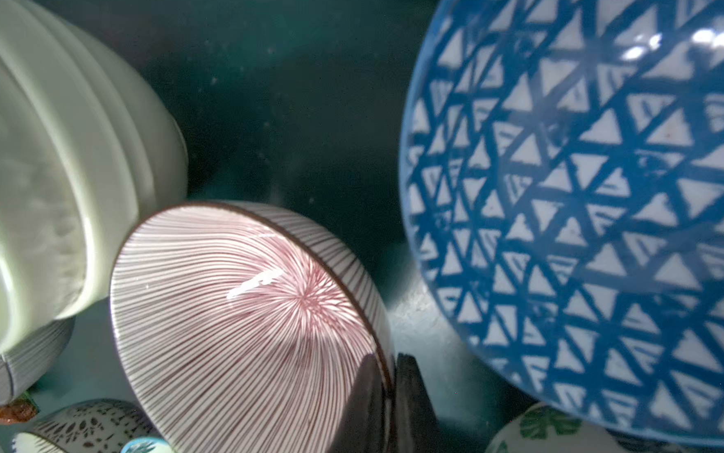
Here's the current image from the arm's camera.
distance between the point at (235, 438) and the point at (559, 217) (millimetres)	166
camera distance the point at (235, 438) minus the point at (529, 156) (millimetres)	39
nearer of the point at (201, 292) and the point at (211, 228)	point at (211, 228)
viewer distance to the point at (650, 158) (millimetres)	85
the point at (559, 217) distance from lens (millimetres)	98
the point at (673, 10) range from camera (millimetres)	72
